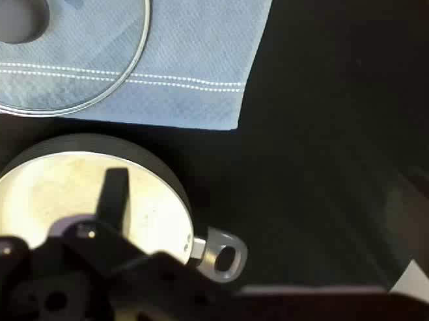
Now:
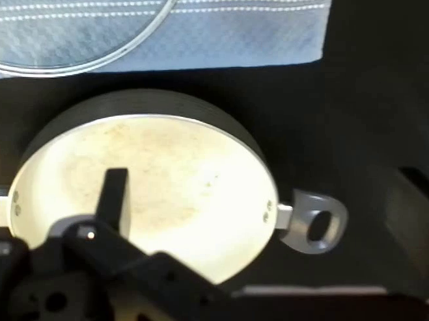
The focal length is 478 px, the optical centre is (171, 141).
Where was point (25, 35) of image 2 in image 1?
[16, 84]
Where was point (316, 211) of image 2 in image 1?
[223, 246]
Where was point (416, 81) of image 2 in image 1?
[310, 155]
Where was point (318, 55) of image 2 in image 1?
[234, 126]
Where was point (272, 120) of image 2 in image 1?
[199, 171]
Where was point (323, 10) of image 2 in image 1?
[238, 93]
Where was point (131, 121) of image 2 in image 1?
[88, 157]
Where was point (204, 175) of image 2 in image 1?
[143, 209]
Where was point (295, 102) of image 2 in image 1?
[217, 159]
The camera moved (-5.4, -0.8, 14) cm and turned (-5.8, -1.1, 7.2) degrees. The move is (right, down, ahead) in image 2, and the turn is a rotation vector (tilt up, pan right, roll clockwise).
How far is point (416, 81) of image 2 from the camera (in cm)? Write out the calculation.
In image 1: (310, 155)
Lens distortion: small
Corrected for the turn = (310, 155) rotated by (5.8, 1.1, -7.2) degrees = (318, 88)
Parallax in x = 318 - 416 = -98 px
Pixels from centre = 318 - 171 = 147 px
Depth = (focal length × move right - pixels from centre × move ahead) / parallax = (478 × (-5.4) - 147 × 14) / (-98) = (-2581.2 - 2058) / (-98) = -4639.2 / (-98) = 47.3 cm
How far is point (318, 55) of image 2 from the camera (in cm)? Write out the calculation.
In image 1: (234, 126)
Lens distortion: small
Corrected for the turn = (234, 126) rotated by (5.8, 1.1, -7.2) degrees = (238, 69)
Parallax in x = 238 - 318 = -80 px
Pixels from centre = 238 - 171 = 67 px
Depth = (focal length × move right - pixels from centre × move ahead) / parallax = (478 × (-5.4) - 67 × 14) / (-80) = (-2581.2 - 938) / (-80) = -3519.2 / (-80) = 44.0 cm
